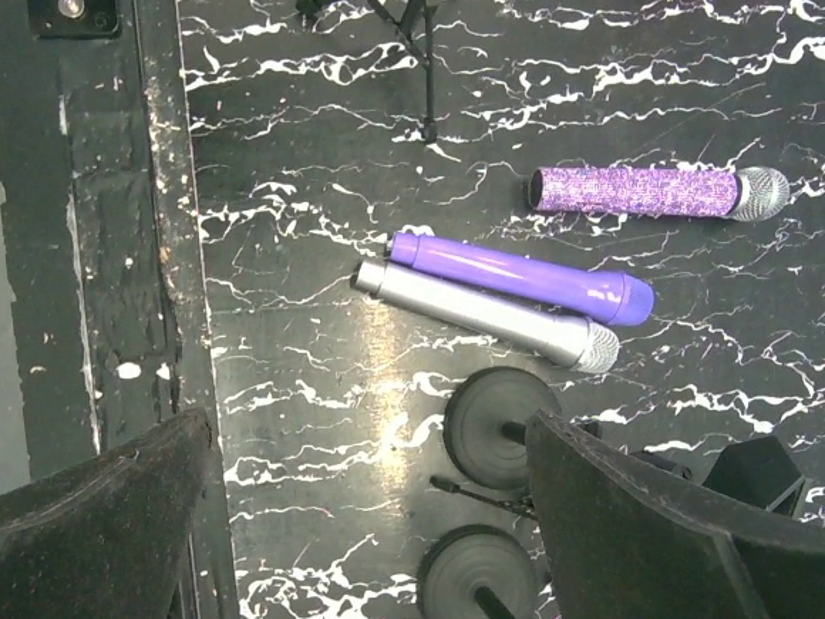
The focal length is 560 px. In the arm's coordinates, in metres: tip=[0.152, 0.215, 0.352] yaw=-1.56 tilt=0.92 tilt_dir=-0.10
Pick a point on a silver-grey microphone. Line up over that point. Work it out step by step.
Silver-grey microphone: pixel (579, 345)
Where the gripper would land: (310, 387)
Error right in the image ≈ 0.224 m
Error up in the image ≈ 0.038 m
Image right, in the arm's axes = (cos(yaw), sin(yaw)) = (cos(-1.56), sin(-1.56)) = (0.011, -1.000)
Image up, in the arm's axes = (-sin(yaw), cos(yaw)) = (1.000, 0.011)
Move = error right · image right + error up · image up = 0.224 · (0.011, -1.000) + 0.038 · (1.000, 0.011) = (0.040, -0.224) m
Target = tip + move = (0.152, 0.215) + (0.040, -0.224) = (0.192, -0.009) m
Distance to move = √(0.040² + (-0.224)²) = 0.228 m
Lined up before moving (within 0.02 m)? 0.228 ≥ 0.02, so no
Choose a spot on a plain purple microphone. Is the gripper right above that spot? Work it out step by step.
Plain purple microphone: pixel (612, 298)
Where the gripper would land: (310, 387)
Error right in the image ≈ 0.255 m
Error up in the image ≈ 0.078 m
Image right, in the arm's axes = (cos(yaw), sin(yaw)) = (cos(-1.56), sin(-1.56)) = (0.011, -1.000)
Image up, in the arm's axes = (-sin(yaw), cos(yaw)) = (1.000, 0.011)
Move = error right · image right + error up · image up = 0.255 · (0.011, -1.000) + 0.078 · (1.000, 0.011) = (0.081, -0.254) m
Target = tip + move = (0.152, 0.215) + (0.081, -0.254) = (0.233, -0.039) m
Distance to move = √(0.081² + (-0.254)²) = 0.267 m
Lined up (within 0.02 m)? 0.267 ≥ 0.02, so no
